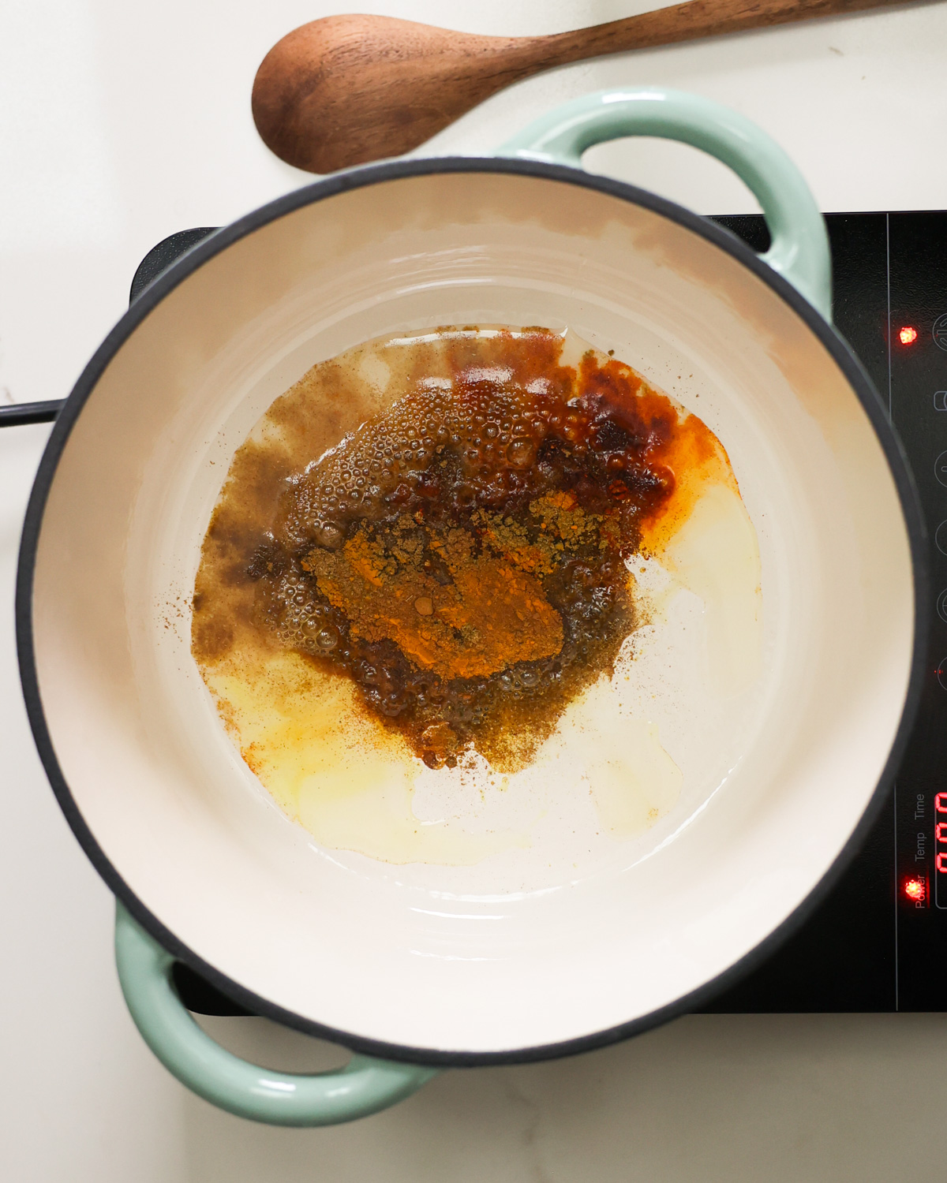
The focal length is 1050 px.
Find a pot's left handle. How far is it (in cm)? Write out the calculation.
Location: (233, 1071)
Endpoints: (120, 981), (378, 1111)
Size in the image = √((378 - 120)² + (1111 - 981)²) = 289 px
Physical size ≈ 8.1 cm
Distance = focal length · physical size / size in the image = 1050 · 8.1 / 289 = 29.4 cm
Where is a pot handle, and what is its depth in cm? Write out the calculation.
Location: (713, 139)
Endpoints: (570, 102), (826, 234)
Size in the image = √((826 - 570)² + (234 - 102)²) = 288 px
Physical size ≈ 7.9 cm
Distance = focal length · physical size / size in the image = 1050 · 7.9 / 288 = 28.8 cm
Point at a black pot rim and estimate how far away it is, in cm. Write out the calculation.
Location: (307, 200)
Endpoints: (399, 1059), (527, 165)
Size in the image = √((527 - 399)² + (1059 - 165)²) = 903 px
Physical size ≈ 24.9 cm
Distance = focal length · physical size / size in the image = 1050 · 24.9 / 903 = 29.0 cm
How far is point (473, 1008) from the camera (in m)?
0.352
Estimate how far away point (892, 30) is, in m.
0.381
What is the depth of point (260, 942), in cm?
35.3
